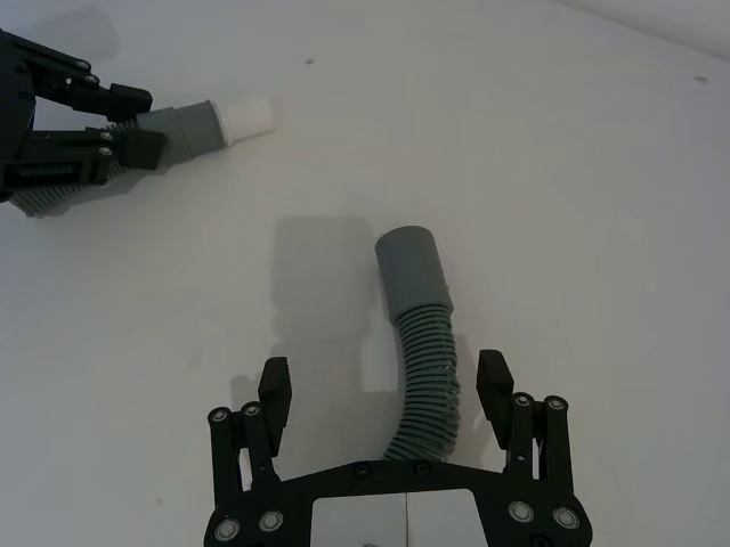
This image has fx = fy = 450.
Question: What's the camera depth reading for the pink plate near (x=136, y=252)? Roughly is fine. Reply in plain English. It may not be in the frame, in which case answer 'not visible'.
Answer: not visible

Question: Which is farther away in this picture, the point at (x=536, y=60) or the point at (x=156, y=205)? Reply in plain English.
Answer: The point at (x=536, y=60) is deeper.

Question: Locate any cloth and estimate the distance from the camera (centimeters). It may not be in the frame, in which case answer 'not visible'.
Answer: not visible

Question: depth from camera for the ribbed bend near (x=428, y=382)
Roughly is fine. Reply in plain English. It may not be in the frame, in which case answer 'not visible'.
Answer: It's about 17 centimeters away.

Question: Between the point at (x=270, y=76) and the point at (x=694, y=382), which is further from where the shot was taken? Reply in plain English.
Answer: It's the point at (x=270, y=76).

